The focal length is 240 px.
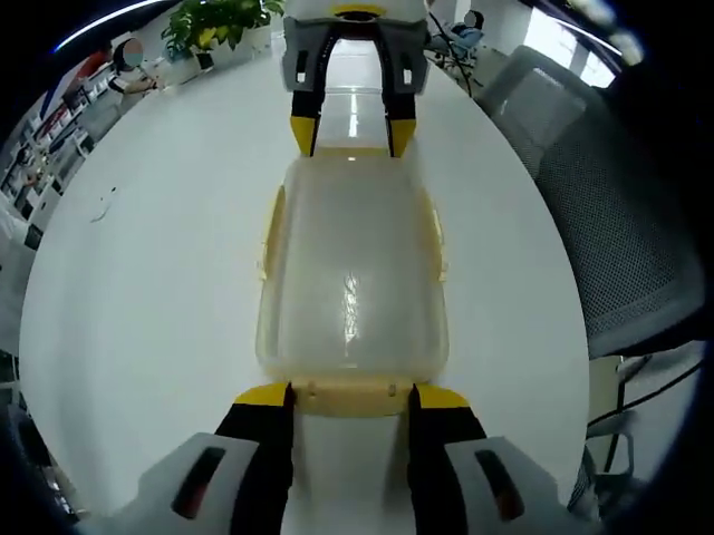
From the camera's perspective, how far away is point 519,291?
0.490 feet

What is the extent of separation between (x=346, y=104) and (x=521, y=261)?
27.2 centimetres

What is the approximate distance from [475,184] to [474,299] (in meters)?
0.12

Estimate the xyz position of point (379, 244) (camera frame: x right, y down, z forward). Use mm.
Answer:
(18, -21, 157)

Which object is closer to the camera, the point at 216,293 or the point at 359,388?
the point at 359,388

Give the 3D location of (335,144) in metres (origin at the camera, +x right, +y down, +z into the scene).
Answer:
(-0.018, -0.129, 0.206)

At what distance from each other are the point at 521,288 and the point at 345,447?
16.7 centimetres

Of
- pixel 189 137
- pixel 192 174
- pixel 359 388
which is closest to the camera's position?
pixel 359 388

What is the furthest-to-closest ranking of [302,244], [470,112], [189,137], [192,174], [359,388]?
[470,112] > [189,137] > [192,174] > [302,244] > [359,388]

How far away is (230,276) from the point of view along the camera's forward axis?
0.492 ft

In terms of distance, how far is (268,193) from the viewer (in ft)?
0.59

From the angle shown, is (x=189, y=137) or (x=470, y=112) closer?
(x=189, y=137)

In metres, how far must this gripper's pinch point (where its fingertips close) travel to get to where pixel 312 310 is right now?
0.04

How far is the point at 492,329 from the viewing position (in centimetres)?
13.8

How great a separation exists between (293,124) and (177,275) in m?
0.15

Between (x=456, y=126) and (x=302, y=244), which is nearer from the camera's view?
(x=302, y=244)

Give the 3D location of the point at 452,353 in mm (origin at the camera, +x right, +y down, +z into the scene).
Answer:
(61, 48, 132)

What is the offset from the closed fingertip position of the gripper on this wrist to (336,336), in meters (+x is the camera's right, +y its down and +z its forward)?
(-0.007, -0.016, 0.009)

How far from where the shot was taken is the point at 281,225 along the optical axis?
0.16 metres

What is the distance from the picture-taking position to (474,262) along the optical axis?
0.517 feet

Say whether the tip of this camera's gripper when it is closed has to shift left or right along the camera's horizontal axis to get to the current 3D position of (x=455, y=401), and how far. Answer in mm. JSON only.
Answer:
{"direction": "right", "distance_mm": 46}

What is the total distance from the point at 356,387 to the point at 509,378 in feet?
0.35

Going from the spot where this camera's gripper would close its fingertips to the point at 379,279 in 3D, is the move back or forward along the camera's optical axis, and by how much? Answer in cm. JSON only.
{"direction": "forward", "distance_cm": 2.3}

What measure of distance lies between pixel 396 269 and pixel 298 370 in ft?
0.28

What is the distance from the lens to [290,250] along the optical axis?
0.505 feet

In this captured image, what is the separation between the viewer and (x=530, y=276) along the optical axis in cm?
15.4

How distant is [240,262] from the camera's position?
0.507 feet
